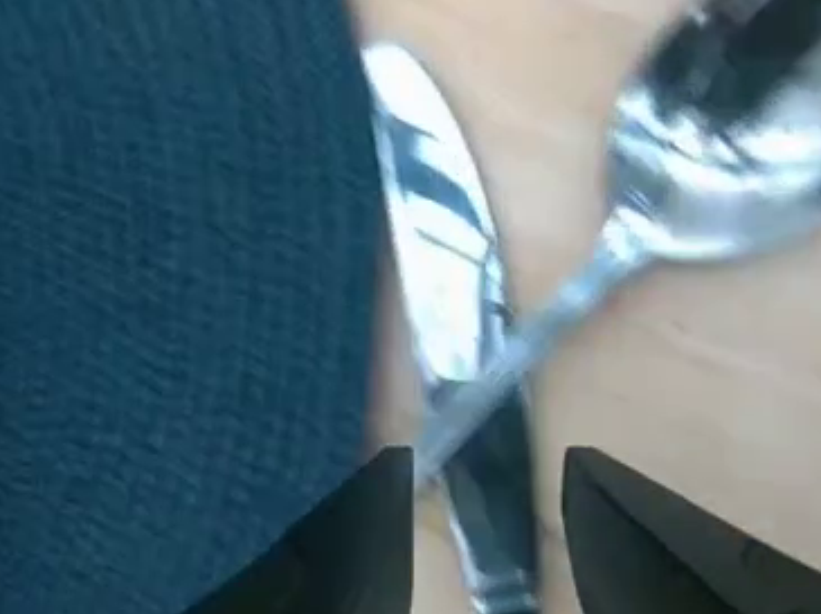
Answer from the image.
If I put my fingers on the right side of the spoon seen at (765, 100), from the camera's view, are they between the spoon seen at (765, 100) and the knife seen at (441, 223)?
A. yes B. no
B. no
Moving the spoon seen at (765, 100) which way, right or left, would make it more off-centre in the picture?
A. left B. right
B. right
